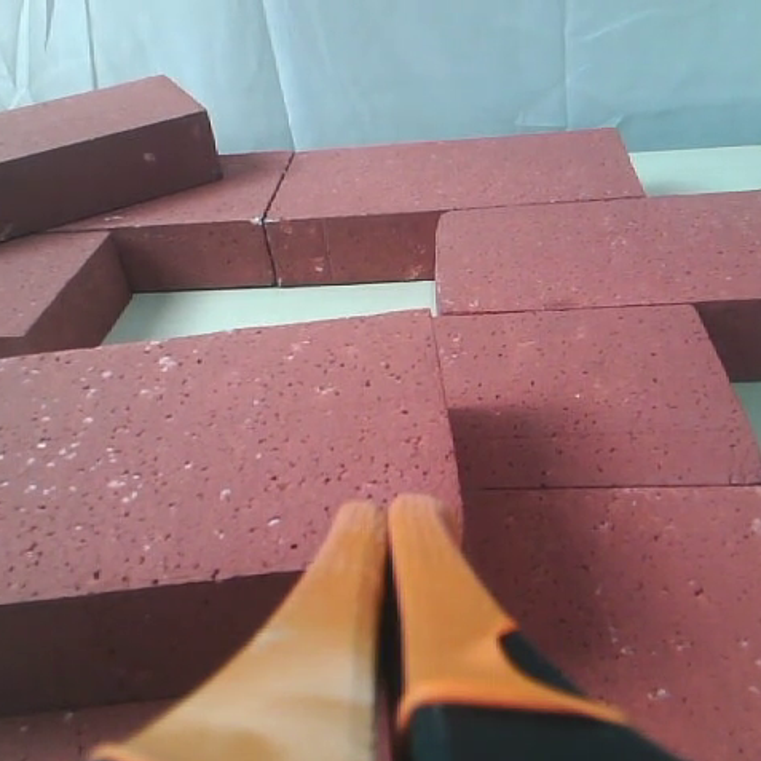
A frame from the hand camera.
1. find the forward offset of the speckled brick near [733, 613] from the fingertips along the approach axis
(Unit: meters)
Roughly 0.097 meters.
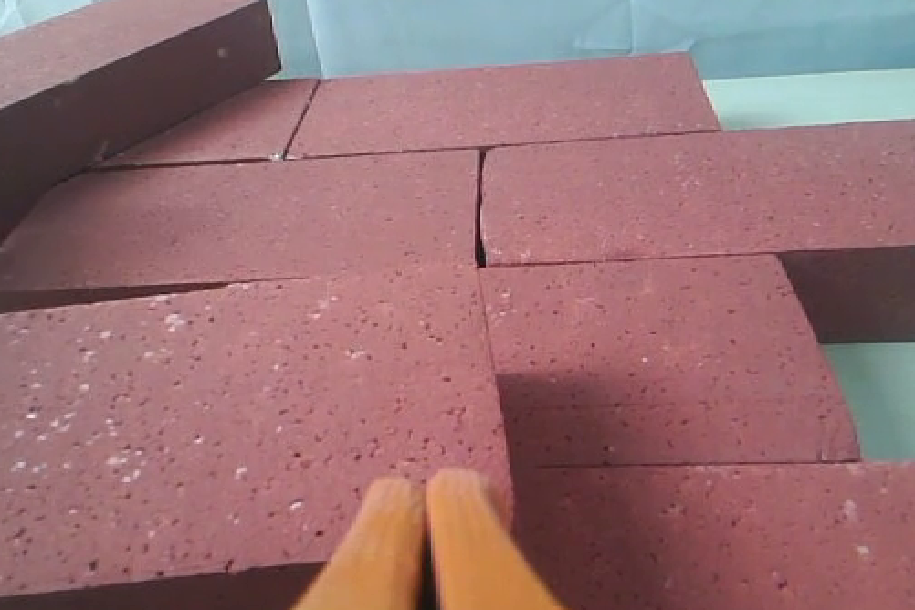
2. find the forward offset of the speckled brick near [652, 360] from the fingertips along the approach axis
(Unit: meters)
Roughly 0.200 meters.
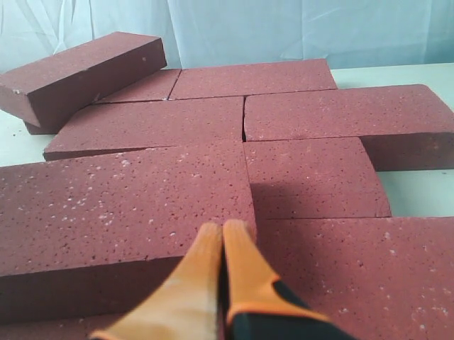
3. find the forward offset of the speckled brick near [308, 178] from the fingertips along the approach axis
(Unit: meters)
Roughly 0.199 meters.
